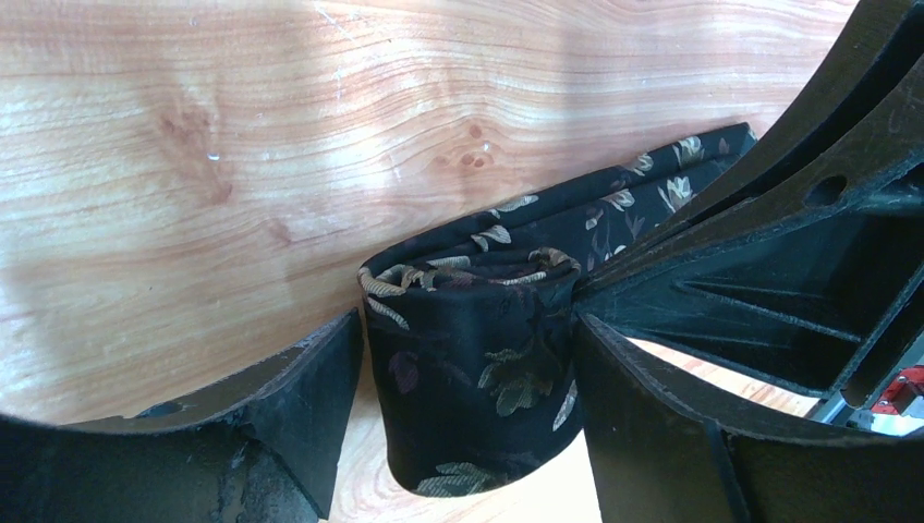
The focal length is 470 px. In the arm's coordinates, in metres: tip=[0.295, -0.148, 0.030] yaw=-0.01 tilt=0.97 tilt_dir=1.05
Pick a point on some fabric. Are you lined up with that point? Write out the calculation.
Fabric: pixel (466, 288)
Where the gripper would land if lowered straight down: (466, 320)
Offset right in the image: about -0.016 m
Offset up in the image: about 0.014 m
Image right, in the arm's axes = (cos(yaw), sin(yaw)) = (cos(-0.01), sin(-0.01)) = (1.000, -0.010)
Image up, in the arm's axes = (-sin(yaw), cos(yaw)) = (0.010, 1.000)
Move = offset right * image right + offset up * image up = -0.016 * (1.000, -0.010) + 0.014 * (0.010, 1.000) = (-0.016, 0.014) m
New position = tip + move = (0.295, -0.148) + (-0.016, 0.014) = (0.279, -0.134) m
Length of the move = sqrt((-0.016)^2 + 0.014^2) = 0.021 m
Lined up (within 0.02 m)? 0.021 >= 0.02, so no
